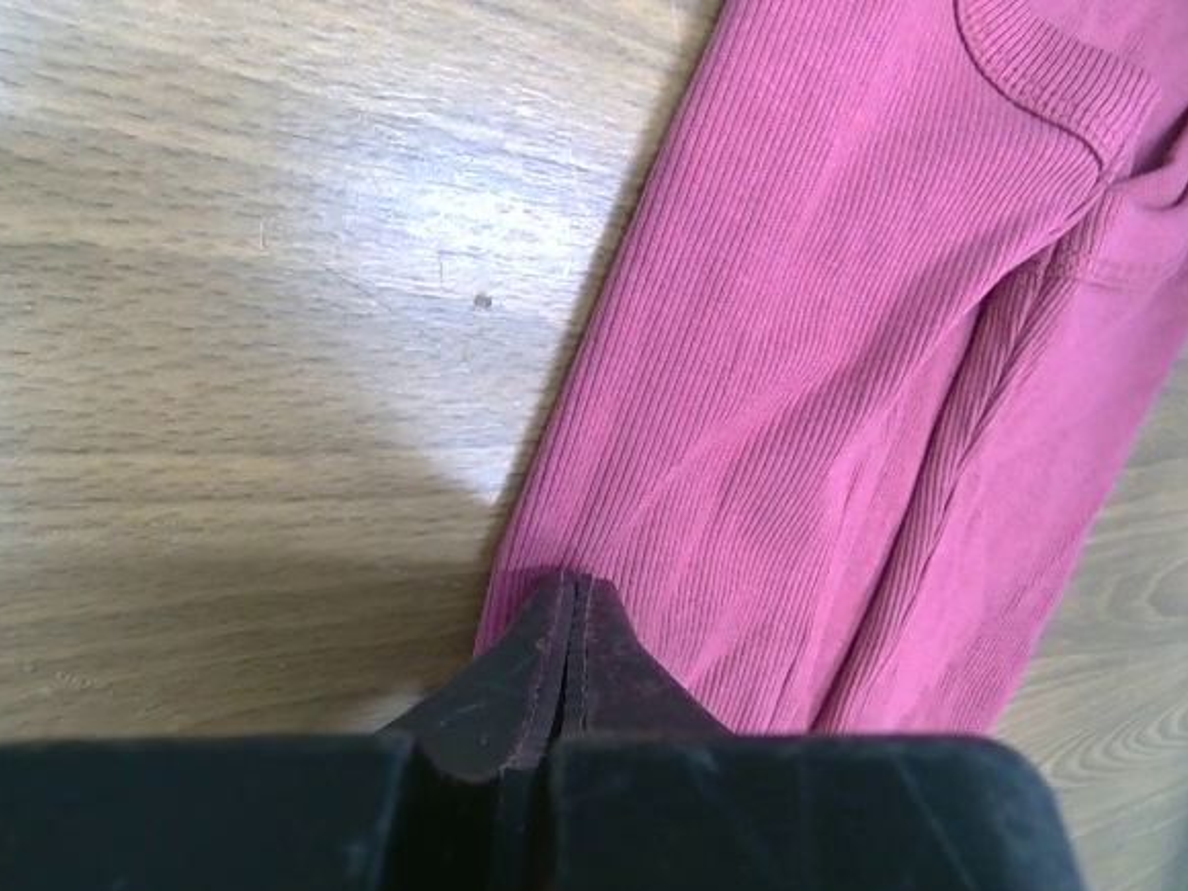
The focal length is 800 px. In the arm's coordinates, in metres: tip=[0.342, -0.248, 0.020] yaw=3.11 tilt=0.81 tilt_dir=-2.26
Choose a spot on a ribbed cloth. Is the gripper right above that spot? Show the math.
Ribbed cloth: at (898, 308)
Spot straight below the gripper: (569, 584)
Error right in the picture ≈ 0.078 m
Error up in the picture ≈ 0.048 m
Picture right, in the arm's axes = (cos(yaw), sin(yaw)) = (cos(3.11), sin(3.11)) = (-1.000, 0.032)
Picture up, in the arm's axes = (-sin(yaw), cos(yaw)) = (-0.032, -1.000)
Move = error right × picture right + error up × picture up = 0.078 × (-1.000, 0.032) + 0.048 × (-0.032, -1.000) = (-0.080, -0.046) m
Target = tip + move = (0.342, -0.248) + (-0.080, -0.046) = (0.262, -0.294) m
Length of the move = √((-0.080)² + (-0.046)²) = 0.092 m
Lined up (within 0.02 m)? 0.092 ≥ 0.02, so no
